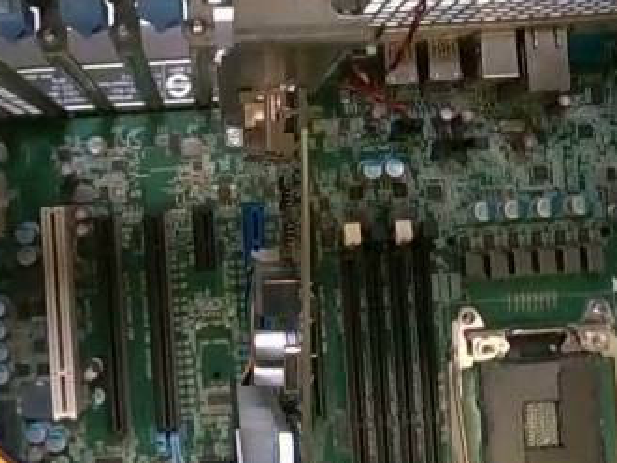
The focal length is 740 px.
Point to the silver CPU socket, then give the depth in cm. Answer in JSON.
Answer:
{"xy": [545, 417], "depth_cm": 32.9}

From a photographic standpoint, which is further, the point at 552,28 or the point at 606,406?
the point at 606,406

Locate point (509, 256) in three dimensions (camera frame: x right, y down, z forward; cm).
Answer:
(8.4, 1.0, 32.5)

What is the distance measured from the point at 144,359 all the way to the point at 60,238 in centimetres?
6.2

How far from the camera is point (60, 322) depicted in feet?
0.950

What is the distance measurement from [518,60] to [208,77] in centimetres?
12.8

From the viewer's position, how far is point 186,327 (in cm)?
30.9

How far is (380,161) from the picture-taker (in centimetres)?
31.7

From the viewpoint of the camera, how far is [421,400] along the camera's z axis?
321 millimetres

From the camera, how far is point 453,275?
324 mm

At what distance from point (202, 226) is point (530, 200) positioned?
0.140m

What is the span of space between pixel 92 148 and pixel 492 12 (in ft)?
0.546

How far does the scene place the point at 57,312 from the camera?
289 millimetres

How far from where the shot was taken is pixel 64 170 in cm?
29.4

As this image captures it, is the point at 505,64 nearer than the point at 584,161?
Yes

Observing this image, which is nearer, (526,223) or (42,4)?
(42,4)

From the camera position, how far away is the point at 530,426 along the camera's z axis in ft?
1.075

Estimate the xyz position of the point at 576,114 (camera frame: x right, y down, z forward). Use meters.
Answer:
(0.114, -0.051, 0.331)

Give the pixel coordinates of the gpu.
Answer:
[283,342]
